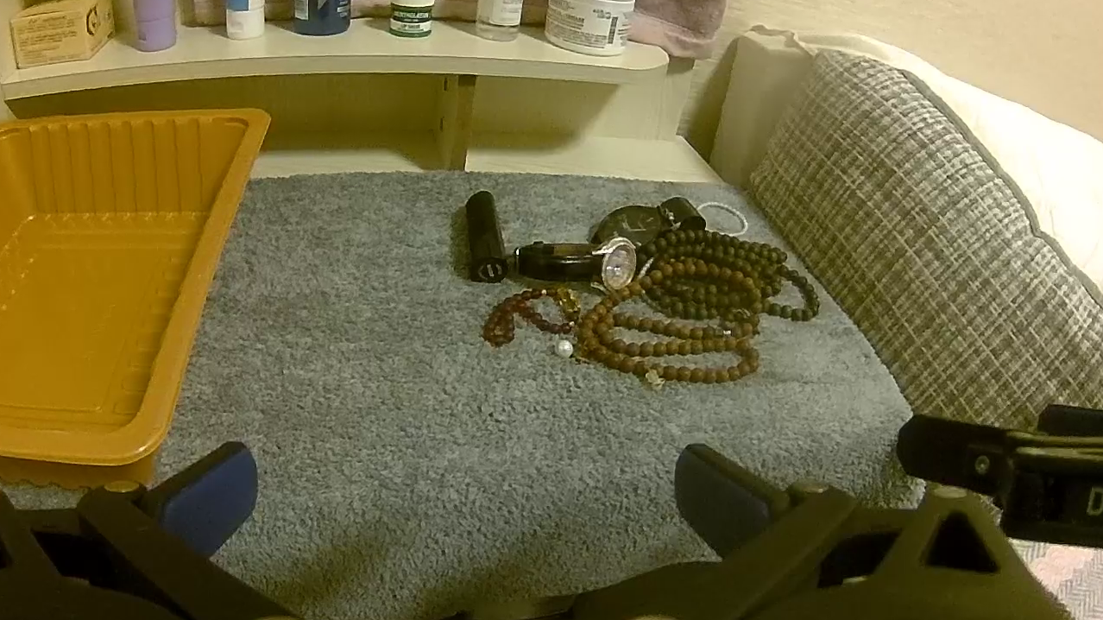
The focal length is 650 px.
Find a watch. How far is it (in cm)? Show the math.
Pixel: (611, 265)
Edges: (518, 270), (636, 261)
Size in the image = √((636 - 518)² + (270 - 261)²) = 118 px
Real size ≈ 7.3 cm
Distance = focal length · real size / size in the image = 650 · 7.3 / 118 = 40.2 cm
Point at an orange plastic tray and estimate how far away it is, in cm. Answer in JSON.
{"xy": [16, 335], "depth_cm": 29.9}
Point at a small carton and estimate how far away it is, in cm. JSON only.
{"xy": [64, 28], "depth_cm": 35.3}
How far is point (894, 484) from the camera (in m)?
0.286
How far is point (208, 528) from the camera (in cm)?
10.3
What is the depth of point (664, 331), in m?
0.358
